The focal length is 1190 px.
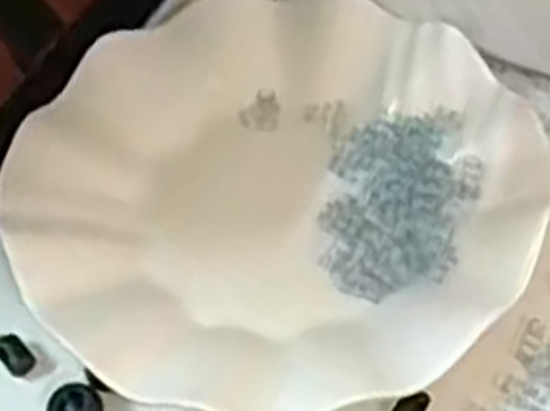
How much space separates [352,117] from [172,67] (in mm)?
72

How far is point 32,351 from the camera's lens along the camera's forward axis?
0.410 meters

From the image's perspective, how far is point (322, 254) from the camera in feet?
1.371

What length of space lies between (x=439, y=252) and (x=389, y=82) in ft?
0.270

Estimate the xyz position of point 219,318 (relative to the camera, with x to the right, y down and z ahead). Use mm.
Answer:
(-19, 38, 402)

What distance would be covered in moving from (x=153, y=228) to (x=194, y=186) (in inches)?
0.96

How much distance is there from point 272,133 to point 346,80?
3.6cm

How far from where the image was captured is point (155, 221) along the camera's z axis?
0.432 meters

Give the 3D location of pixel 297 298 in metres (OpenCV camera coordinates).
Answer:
(0.008, 0.032, 0.406)

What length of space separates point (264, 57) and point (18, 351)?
0.148 metres

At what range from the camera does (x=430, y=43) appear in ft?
1.491

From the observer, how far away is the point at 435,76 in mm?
449

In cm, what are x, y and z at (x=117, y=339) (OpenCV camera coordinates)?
(-5.1, 4.4, 38.7)

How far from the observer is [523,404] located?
38.9cm

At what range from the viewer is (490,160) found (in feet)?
1.385

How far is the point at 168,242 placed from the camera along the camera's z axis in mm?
427

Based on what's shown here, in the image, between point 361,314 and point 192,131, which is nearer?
point 361,314

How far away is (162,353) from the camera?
38.5cm

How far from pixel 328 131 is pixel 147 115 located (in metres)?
0.069
